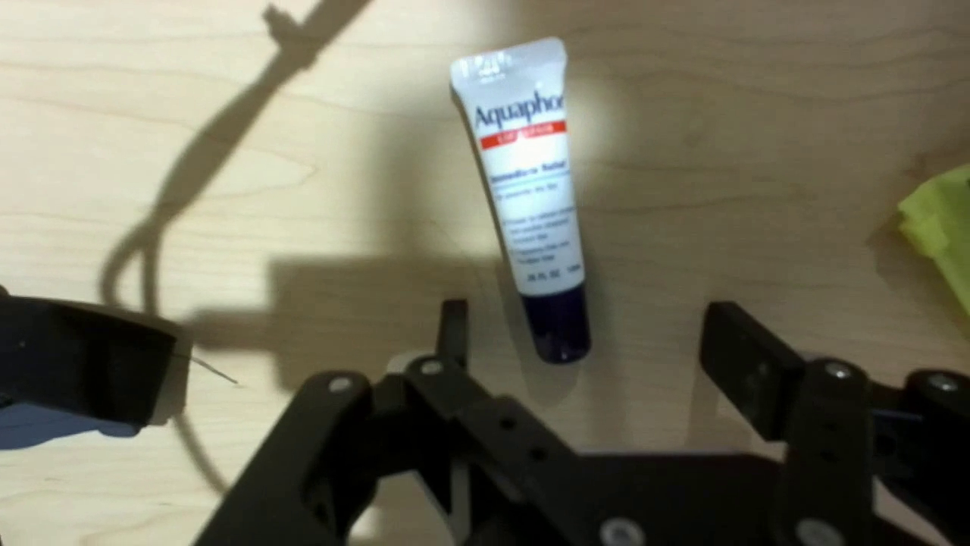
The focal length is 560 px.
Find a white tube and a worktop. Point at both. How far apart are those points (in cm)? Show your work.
White tube: at (531, 190), depth ≈ 14.3 cm
Worktop: at (758, 250), depth ≈ 16.0 cm
Offset in the image plane ≈ 6.8 cm
Depth offset = 16.0 − 14.3 = 1.7 cm
Total distance = √(offset in the image plane² + depth offset²) = √(6.8² + 1.7²) = 7.0 cm
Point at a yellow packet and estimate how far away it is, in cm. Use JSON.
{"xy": [940, 219], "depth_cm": 14.7}
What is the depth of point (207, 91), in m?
0.16
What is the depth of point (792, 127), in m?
0.15
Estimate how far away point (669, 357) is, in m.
0.17
